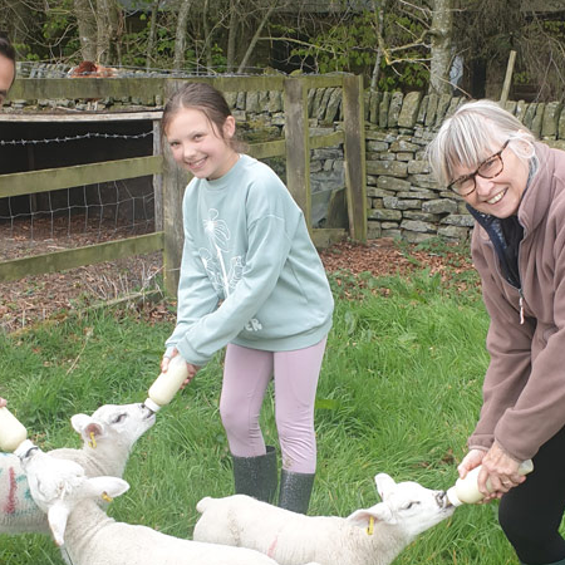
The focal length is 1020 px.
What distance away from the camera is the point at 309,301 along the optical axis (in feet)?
13.8

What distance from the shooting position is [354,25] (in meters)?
15.0

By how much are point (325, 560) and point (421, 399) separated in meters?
2.55

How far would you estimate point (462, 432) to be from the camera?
218 inches

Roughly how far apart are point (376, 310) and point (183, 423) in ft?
8.87

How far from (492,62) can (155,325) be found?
8.90 meters

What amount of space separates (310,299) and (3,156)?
9891mm

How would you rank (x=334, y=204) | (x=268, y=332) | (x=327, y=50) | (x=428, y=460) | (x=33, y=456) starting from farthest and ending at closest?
(x=327, y=50) > (x=334, y=204) > (x=428, y=460) > (x=268, y=332) > (x=33, y=456)

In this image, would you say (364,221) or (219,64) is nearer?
(364,221)

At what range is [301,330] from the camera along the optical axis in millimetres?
4180

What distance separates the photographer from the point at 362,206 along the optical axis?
37.5 ft

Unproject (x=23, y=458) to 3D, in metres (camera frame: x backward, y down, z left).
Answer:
(-3.44, 0.59, 0.87)

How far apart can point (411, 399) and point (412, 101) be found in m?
6.25

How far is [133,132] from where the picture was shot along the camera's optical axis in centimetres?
1210

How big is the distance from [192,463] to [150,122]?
718cm

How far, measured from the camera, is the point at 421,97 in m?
11.9

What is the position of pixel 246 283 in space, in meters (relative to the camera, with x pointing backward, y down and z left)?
(-3.92, 0.01, 0.13)

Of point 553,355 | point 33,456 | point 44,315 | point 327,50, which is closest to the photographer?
point 553,355

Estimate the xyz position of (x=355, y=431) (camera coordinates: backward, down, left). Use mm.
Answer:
(-5635, 828, -409)

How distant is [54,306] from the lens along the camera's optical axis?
849 centimetres

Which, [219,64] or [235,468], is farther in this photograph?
[219,64]

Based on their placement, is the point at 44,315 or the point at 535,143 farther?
the point at 44,315

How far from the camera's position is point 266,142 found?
992 cm
